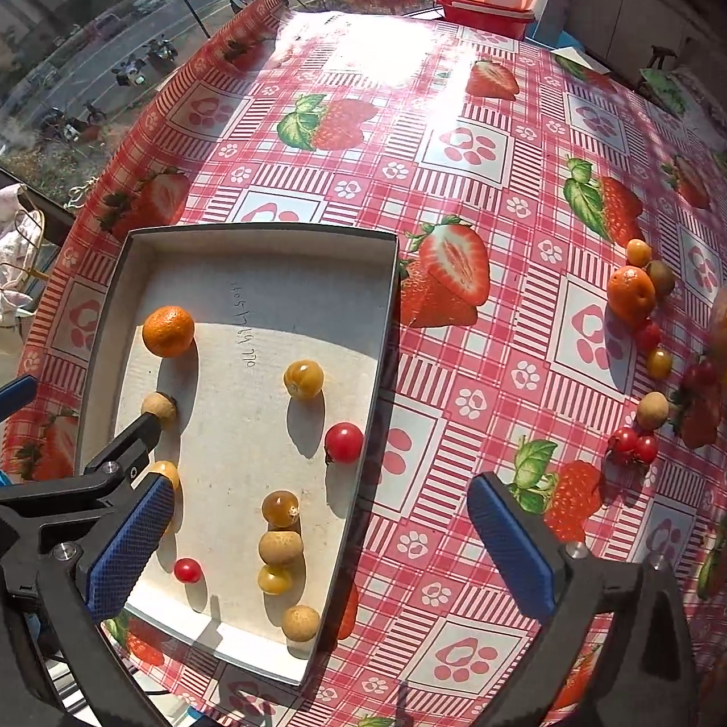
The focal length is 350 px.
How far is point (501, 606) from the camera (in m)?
0.172
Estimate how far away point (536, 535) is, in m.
0.072
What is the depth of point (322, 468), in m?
0.208
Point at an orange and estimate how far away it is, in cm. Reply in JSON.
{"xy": [168, 333], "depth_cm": 21.4}
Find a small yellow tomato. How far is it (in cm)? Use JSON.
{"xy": [304, 376], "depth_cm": 19.8}
